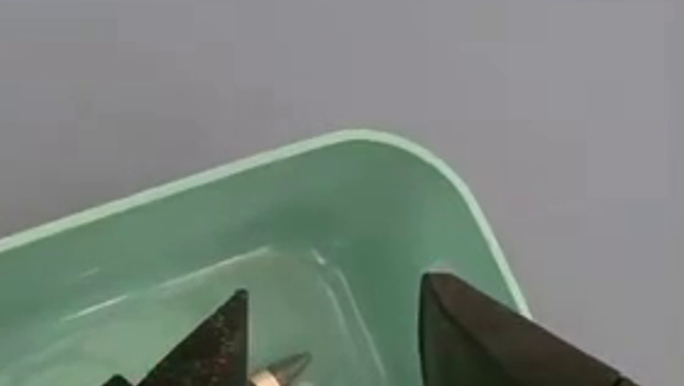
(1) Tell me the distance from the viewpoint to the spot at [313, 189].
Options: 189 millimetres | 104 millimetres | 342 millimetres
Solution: 189 millimetres
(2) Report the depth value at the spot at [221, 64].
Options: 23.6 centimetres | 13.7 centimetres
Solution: 23.6 centimetres
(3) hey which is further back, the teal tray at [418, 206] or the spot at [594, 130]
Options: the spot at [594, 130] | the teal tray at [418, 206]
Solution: the spot at [594, 130]
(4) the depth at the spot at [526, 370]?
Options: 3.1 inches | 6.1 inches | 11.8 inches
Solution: 3.1 inches
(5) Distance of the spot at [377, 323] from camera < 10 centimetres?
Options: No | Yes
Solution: No
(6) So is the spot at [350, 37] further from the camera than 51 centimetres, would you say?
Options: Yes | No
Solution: No
